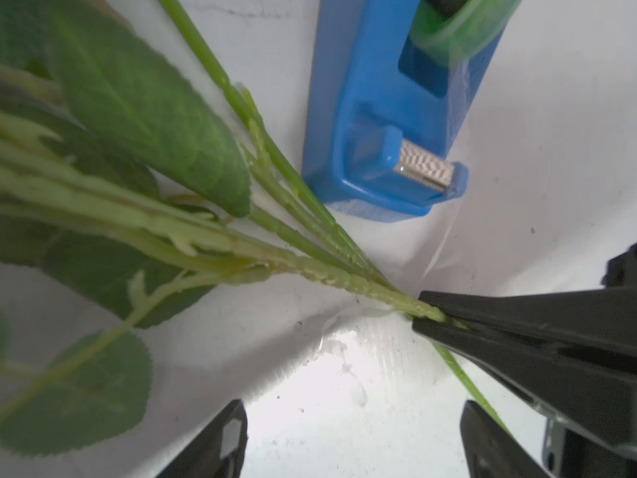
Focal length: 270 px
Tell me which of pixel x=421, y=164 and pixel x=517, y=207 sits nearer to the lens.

Pixel x=421, y=164

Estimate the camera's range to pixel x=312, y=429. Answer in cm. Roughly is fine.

About 12 cm

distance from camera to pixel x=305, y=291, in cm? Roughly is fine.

About 12 cm

